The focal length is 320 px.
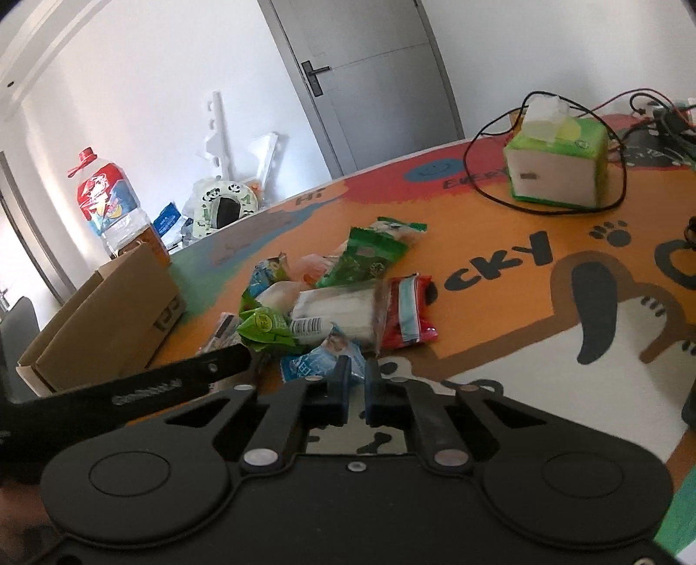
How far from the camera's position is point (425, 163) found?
1.624 feet

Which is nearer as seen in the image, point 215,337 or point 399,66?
point 215,337

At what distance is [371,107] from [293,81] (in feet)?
1.608

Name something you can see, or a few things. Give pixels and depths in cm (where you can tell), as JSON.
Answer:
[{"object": "red packet", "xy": [407, 314], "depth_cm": 20.8}, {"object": "light blue packet", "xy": [321, 360]}]

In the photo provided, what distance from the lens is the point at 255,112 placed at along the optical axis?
1.674m

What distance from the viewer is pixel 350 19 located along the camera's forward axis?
54.93 inches

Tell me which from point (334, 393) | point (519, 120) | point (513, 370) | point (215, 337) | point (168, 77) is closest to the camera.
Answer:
point (334, 393)

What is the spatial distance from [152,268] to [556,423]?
1.273ft

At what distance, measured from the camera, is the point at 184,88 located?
1520 mm

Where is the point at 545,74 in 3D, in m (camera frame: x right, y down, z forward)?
(0.611, -0.688, 0.756)

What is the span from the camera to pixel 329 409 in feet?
0.291

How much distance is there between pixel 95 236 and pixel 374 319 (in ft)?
9.360

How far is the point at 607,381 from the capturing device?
131mm

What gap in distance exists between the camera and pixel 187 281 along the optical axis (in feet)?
1.482

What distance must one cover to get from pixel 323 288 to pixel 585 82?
92.7 centimetres

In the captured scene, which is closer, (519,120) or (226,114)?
(519,120)

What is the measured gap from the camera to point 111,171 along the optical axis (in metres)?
0.433

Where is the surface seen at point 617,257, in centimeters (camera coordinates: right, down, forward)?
(20.3, -2.2, 19.3)
